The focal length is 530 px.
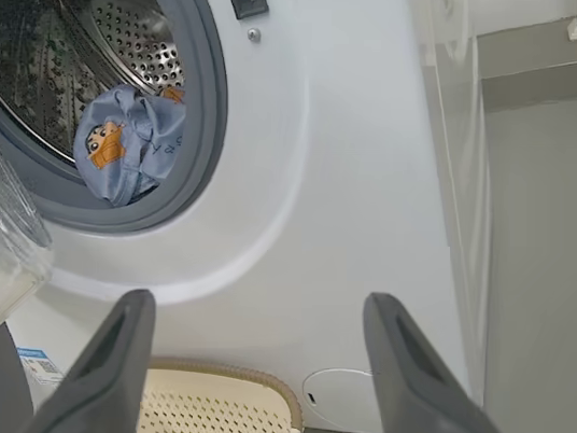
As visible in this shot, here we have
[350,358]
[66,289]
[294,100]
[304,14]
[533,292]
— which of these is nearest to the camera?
[304,14]

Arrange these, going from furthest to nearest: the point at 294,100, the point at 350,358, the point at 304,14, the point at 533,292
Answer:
the point at 533,292 → the point at 350,358 → the point at 294,100 → the point at 304,14

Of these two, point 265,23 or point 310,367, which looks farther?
point 310,367

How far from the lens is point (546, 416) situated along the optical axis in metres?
0.492

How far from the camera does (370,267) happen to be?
1.241ft

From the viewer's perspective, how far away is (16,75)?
1.732 feet

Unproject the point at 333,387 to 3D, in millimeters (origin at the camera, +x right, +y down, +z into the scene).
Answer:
(39, 152, 474)

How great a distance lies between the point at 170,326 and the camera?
1.610ft

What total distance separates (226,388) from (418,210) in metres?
0.269

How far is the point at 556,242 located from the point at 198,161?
485 millimetres

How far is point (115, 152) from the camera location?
0.463 metres

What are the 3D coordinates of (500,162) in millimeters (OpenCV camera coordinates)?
(319, -82, 831)

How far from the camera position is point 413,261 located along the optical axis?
0.364 m

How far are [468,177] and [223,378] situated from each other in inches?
11.11

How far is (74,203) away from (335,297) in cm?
24.7

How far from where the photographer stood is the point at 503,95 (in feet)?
2.960

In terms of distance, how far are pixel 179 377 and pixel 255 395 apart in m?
0.087

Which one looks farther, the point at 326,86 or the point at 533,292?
the point at 533,292

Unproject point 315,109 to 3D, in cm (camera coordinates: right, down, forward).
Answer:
(1.6, -6.4, 31.8)

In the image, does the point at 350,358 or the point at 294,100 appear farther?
the point at 350,358

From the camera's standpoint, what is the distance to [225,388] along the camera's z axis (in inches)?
19.63

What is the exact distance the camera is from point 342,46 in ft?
0.953

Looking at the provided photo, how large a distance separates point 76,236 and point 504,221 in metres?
0.541
